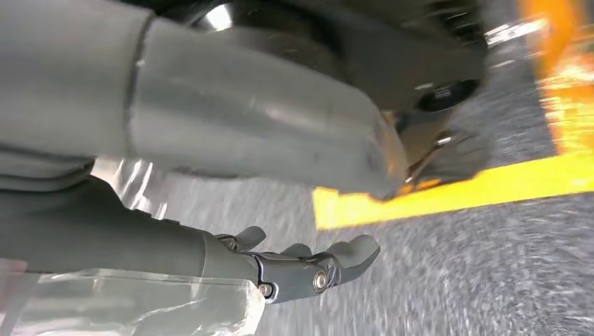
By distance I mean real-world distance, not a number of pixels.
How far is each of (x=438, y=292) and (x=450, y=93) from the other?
517mm

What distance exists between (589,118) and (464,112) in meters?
0.199

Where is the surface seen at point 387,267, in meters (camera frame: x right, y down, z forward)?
(0.215, 0.227, 0.710)

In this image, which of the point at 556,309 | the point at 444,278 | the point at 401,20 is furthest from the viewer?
the point at 444,278

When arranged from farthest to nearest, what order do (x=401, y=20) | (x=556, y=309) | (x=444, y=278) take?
(x=444, y=278), (x=556, y=309), (x=401, y=20)

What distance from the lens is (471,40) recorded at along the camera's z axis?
0.217 m

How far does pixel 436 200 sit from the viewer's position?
665 millimetres

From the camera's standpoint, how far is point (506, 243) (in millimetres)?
573

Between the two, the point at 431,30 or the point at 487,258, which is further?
the point at 487,258

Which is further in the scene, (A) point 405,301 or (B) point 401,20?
(A) point 405,301

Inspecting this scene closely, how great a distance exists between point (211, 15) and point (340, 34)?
68 mm

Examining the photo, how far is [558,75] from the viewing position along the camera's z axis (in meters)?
0.563

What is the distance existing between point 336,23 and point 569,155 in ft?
2.003

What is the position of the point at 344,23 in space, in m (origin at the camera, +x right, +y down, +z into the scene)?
(0.024, -0.074, 0.150)

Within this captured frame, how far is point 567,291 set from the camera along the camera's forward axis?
1.679ft

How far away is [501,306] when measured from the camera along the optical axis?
0.563 metres

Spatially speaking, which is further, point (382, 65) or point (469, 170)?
point (469, 170)

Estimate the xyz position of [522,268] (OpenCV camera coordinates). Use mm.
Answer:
(419, 179, 552)

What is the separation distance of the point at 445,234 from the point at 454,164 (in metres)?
0.151

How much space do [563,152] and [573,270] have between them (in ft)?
0.674

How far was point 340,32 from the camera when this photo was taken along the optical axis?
0.155 metres

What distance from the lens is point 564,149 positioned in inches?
21.29

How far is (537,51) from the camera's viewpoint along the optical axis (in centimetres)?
59.0
